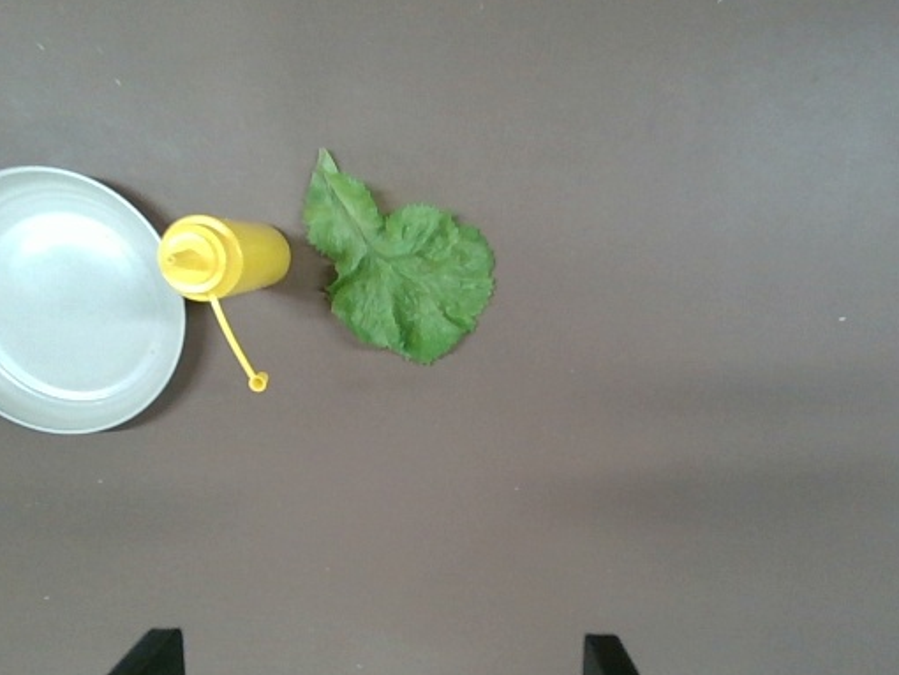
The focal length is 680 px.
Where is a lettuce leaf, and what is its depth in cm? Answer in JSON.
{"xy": [404, 275], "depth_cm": 51.2}
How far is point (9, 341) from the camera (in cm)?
53.0
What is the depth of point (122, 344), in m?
0.530
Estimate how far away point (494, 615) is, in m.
0.585
